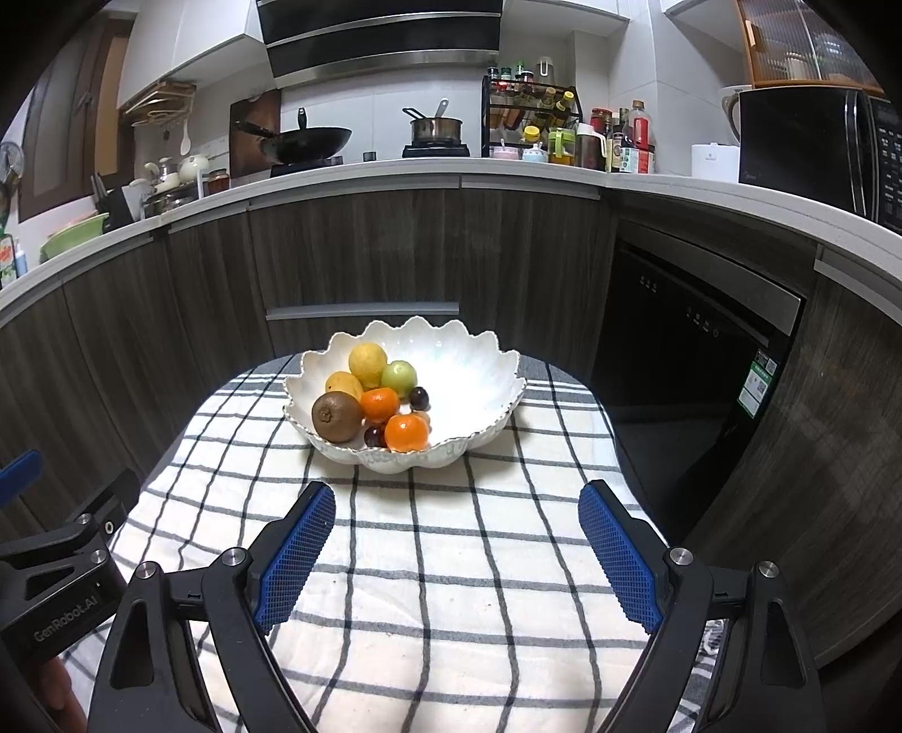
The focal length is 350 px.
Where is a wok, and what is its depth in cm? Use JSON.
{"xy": [305, 144], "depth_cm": 81.0}
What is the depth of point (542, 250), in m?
0.833
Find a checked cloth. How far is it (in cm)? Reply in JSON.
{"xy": [458, 601], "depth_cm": 23.6}
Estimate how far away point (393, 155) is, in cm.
114.6
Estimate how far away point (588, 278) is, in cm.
86.9
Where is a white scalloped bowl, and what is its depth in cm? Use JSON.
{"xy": [471, 380], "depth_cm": 47.1}
